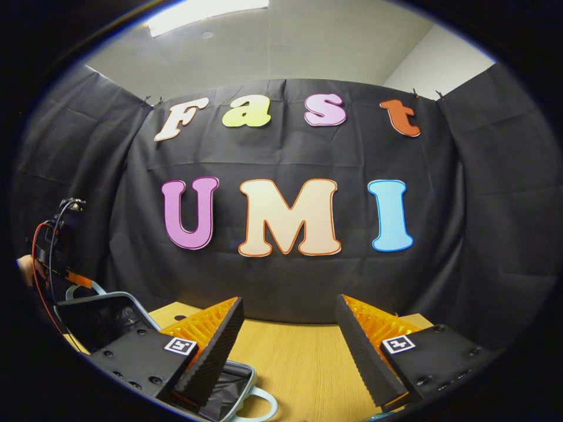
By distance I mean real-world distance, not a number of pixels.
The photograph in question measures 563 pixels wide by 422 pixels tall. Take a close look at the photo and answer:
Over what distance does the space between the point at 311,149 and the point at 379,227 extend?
434 mm

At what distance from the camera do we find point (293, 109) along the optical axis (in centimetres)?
75.7

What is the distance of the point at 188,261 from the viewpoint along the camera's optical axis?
668mm

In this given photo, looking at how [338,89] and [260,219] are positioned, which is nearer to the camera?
[260,219]

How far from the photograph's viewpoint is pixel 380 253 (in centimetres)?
60.2

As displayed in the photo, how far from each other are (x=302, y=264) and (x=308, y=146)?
51.1 centimetres

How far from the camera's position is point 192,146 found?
757 mm

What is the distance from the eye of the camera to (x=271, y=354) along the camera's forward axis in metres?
0.424

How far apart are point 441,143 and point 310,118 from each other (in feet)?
2.297

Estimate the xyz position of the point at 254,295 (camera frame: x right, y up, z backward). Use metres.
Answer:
(-0.106, -0.359, -0.635)

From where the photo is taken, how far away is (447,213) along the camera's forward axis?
599 millimetres

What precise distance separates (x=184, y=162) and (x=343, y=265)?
81.4cm

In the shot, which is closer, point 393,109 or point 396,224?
point 396,224

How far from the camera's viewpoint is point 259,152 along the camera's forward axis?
0.719 m

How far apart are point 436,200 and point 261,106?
940mm

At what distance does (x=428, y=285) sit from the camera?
0.579 meters

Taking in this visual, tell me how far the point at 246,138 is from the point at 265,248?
523 millimetres

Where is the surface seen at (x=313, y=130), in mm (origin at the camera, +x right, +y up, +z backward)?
(132, 387, -726)

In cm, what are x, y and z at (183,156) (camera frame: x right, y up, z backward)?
(-45.5, 28.7, -74.9)

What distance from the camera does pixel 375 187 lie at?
2.137ft

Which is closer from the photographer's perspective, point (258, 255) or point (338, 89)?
point (258, 255)
